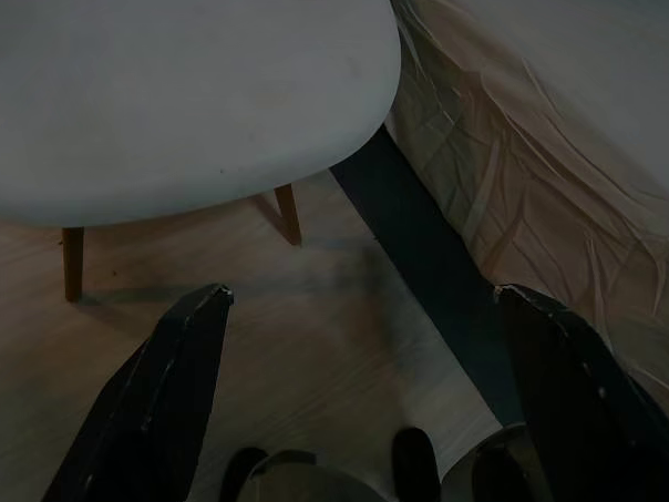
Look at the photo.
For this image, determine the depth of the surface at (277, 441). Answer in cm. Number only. 68
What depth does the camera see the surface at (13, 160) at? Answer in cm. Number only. 32
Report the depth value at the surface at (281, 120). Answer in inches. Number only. 16
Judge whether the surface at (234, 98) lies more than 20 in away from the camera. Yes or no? no
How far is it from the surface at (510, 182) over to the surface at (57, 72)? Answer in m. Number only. 0.47
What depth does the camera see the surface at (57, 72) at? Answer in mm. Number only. 349
